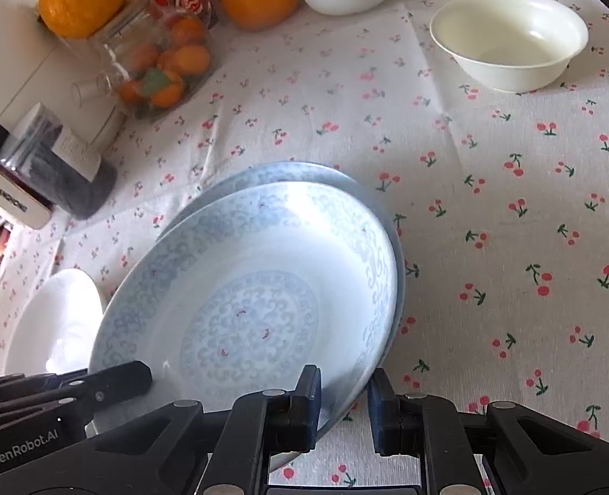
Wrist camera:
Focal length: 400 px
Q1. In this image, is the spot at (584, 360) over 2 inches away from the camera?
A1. yes

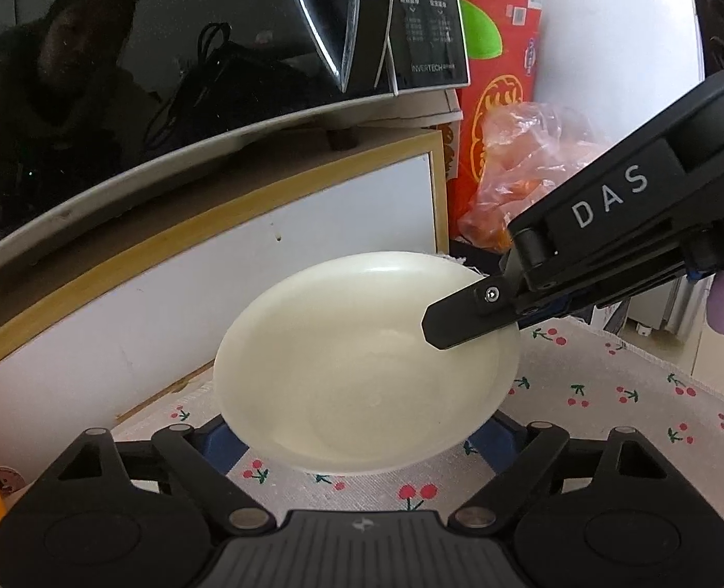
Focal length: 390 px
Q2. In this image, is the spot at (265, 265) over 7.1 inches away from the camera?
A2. yes

